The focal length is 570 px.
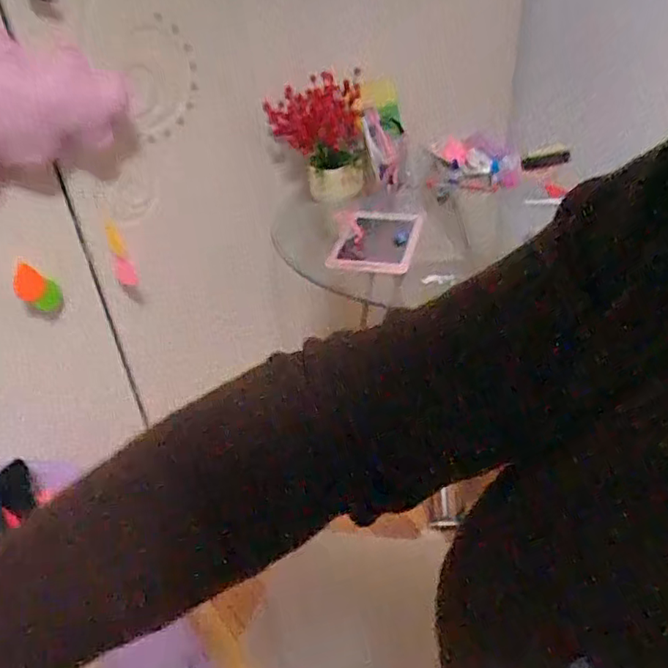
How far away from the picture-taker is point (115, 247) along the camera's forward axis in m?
1.066

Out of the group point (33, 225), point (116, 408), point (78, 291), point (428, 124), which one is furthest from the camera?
point (116, 408)

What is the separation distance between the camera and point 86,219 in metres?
1.002

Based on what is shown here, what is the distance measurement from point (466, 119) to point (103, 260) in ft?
2.927

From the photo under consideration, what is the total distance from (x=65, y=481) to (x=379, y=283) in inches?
28.08

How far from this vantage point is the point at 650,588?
0.971ft

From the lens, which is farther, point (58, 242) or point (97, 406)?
point (97, 406)

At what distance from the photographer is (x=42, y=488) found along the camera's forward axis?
1.025 meters

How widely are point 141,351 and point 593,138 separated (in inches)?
43.66

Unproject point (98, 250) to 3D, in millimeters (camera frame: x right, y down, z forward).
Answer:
(-439, -156, 1063)

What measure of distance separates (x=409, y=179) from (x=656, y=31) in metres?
0.576

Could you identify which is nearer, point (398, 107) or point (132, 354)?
point (398, 107)

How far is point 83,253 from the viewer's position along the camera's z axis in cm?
106.6

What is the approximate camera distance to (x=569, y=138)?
119.0 cm

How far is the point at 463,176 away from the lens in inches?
45.77

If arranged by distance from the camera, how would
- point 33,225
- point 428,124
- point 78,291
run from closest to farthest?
point 33,225 → point 78,291 → point 428,124

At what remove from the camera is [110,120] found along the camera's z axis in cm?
95.9

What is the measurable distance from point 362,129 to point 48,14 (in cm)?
56.1

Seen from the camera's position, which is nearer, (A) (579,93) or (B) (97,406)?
(A) (579,93)

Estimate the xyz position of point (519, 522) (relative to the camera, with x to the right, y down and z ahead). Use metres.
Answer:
(0.103, 0.105, 0.318)

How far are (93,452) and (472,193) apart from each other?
3.590ft

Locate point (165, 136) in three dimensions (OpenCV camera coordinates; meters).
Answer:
(-0.305, -0.357, 1.031)

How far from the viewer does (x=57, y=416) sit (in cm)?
132.0
